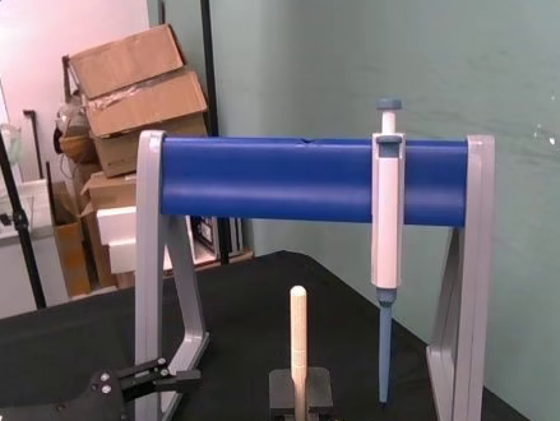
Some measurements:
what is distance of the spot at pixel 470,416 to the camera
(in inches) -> 16.5 in
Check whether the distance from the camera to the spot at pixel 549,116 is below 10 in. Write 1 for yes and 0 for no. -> 0
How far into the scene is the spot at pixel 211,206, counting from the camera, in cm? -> 43.8 cm
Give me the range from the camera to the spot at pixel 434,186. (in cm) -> 40.7 cm
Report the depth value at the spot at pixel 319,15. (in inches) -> 45.1 in
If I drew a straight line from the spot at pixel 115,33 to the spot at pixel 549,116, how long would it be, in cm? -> 226.7 cm
